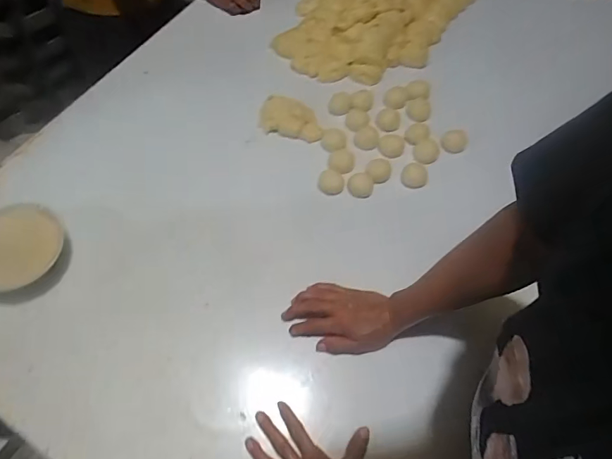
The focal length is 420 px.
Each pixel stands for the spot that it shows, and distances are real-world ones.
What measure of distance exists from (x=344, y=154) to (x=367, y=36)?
1.007 feet

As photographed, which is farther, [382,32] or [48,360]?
[382,32]

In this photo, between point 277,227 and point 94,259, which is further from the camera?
point 277,227

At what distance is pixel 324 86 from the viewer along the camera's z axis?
95.1 centimetres

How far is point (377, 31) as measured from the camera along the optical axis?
96.8cm

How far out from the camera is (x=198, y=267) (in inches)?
31.31

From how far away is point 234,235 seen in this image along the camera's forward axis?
2.702 ft

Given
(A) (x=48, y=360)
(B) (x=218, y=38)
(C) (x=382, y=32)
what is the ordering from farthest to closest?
(B) (x=218, y=38) → (C) (x=382, y=32) → (A) (x=48, y=360)

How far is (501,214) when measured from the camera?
51.7 cm

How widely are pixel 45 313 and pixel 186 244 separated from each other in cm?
26.6

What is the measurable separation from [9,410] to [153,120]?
0.717m

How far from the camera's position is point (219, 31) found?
3.541 feet

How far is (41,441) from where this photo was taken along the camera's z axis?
566mm

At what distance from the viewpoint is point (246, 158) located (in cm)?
88.7

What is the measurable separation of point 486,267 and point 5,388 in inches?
27.68

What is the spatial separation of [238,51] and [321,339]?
0.833 meters

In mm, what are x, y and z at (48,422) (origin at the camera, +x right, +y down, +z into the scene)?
(-376, 282, 583)

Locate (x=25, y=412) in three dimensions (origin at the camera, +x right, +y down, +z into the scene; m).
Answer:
(-0.411, 0.268, 0.581)

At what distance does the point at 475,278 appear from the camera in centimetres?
55.3

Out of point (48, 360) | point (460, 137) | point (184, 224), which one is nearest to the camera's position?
point (48, 360)

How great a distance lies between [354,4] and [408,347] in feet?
2.559

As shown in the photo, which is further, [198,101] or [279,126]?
[198,101]

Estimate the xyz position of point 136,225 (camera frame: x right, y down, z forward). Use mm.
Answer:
(-320, -8, 764)
